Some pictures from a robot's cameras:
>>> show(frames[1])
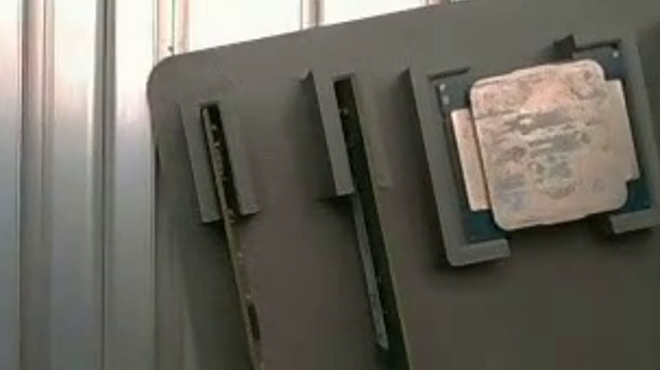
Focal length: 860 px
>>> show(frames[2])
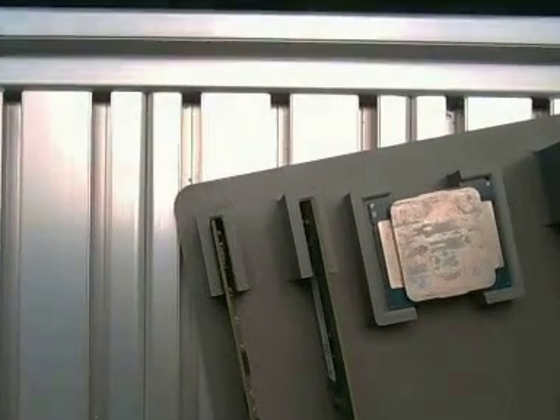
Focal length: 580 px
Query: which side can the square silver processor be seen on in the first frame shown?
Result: Right
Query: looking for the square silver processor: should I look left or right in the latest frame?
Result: Right
